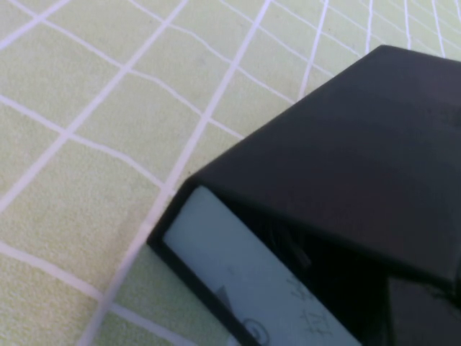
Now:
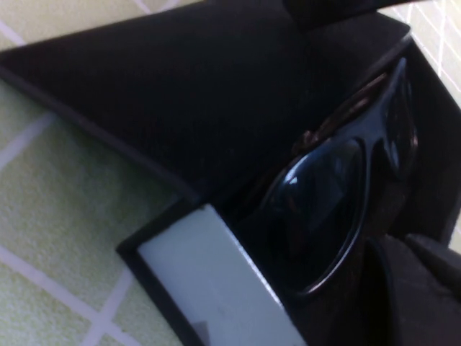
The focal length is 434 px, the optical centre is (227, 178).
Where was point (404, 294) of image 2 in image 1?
on the gripper
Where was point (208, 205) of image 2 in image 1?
moved
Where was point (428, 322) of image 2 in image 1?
on the gripper
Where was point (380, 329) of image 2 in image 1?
on the gripper
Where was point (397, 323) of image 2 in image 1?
on the gripper
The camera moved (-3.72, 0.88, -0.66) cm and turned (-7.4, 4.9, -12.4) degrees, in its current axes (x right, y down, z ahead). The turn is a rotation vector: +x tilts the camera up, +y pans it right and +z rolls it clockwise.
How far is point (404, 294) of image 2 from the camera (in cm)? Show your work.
Match in image 1: it moves with the camera, so can't triangulate
Estimated depth ≈ 8.3 cm
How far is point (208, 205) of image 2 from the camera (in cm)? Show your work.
Match in image 1: it moved, so can't triangulate
Estimated depth ≈ 9.1 cm
